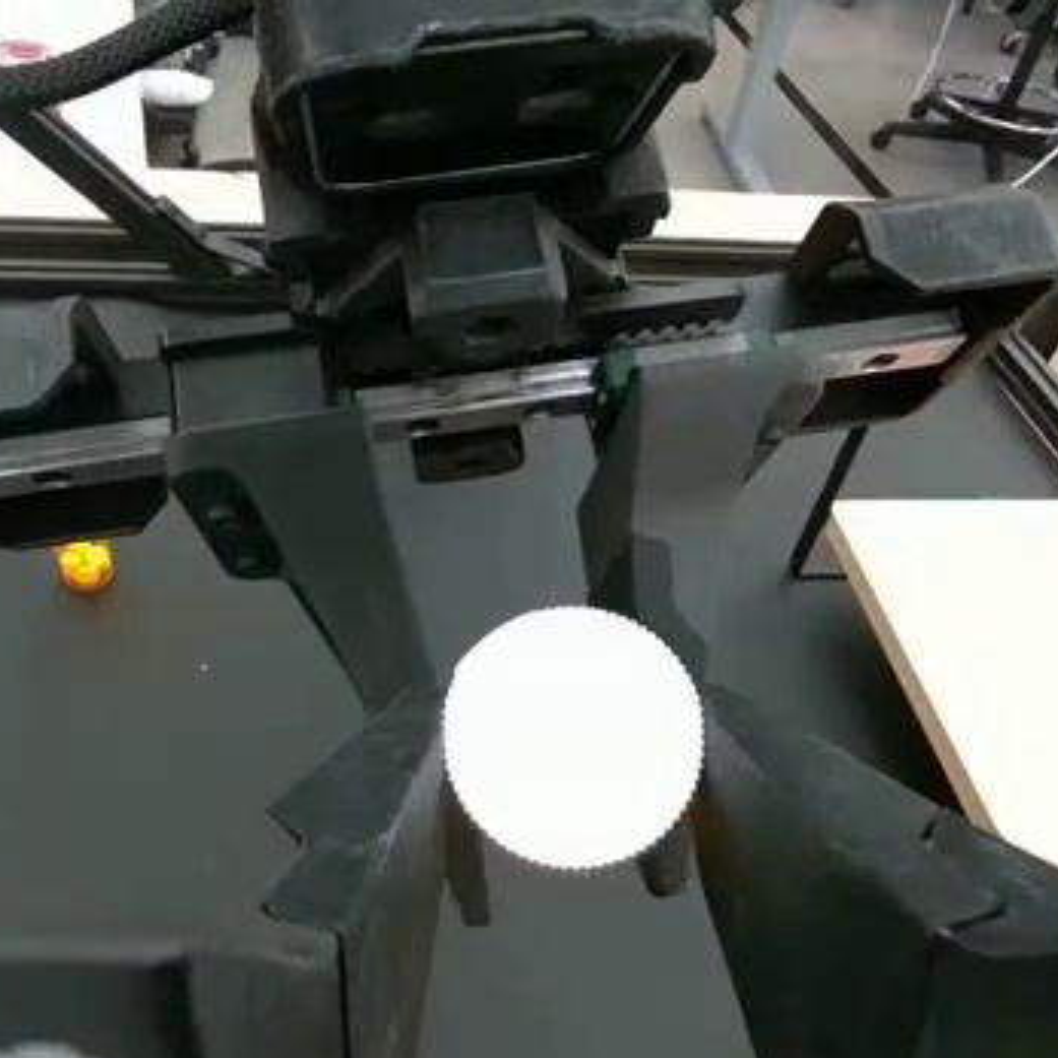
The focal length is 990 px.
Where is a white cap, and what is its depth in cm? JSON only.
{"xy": [571, 718], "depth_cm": 9.8}
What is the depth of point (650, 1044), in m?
0.327
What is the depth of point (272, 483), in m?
0.141
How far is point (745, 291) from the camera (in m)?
0.171
